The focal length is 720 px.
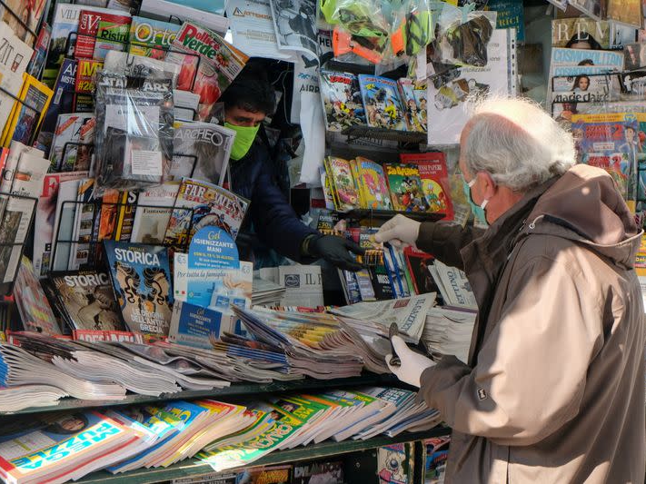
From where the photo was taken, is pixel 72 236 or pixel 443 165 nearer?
pixel 72 236

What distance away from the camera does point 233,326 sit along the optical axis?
250cm

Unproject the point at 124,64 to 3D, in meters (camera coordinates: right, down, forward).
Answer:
(-0.69, -0.62, 2.48)

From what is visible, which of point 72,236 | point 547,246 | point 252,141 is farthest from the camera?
point 252,141

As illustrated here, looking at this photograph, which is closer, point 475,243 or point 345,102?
point 475,243

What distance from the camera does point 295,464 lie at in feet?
9.16

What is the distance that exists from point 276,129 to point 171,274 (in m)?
1.02

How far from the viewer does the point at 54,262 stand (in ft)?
7.96

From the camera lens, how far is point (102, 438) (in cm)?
185

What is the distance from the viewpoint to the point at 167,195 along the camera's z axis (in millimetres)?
2594

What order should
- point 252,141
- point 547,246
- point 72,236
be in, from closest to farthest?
point 547,246, point 72,236, point 252,141

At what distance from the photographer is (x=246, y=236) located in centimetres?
311

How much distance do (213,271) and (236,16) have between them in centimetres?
114

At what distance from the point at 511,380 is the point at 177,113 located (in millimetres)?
1599

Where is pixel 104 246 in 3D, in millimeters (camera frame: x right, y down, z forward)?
(-761, 16, 2477)

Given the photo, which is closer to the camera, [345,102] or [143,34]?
[143,34]

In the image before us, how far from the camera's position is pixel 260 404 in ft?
7.68

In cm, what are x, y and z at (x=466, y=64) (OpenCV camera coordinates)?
(66, -82, 332)

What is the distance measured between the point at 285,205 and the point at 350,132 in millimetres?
459

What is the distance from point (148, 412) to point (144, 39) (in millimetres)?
1323

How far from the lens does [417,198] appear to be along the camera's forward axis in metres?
3.42

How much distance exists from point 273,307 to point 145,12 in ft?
3.89

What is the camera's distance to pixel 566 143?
1.91 meters
